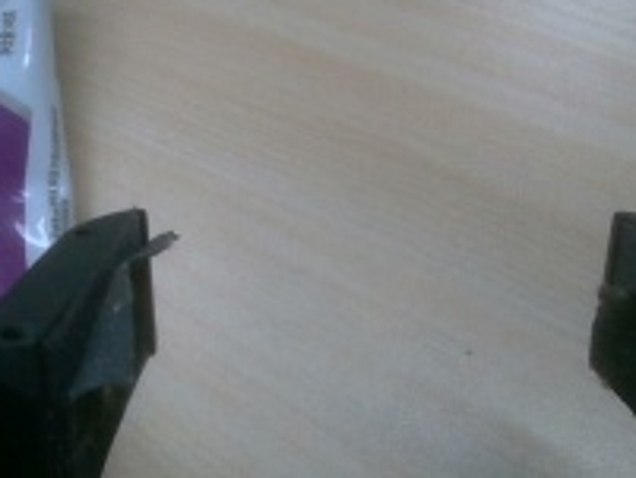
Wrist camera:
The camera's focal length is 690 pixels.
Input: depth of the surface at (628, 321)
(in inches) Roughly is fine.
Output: 3
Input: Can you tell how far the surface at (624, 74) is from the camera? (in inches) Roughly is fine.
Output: 7
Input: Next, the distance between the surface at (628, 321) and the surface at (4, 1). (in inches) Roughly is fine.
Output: 7
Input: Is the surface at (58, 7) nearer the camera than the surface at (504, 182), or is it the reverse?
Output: surface at (504, 182)
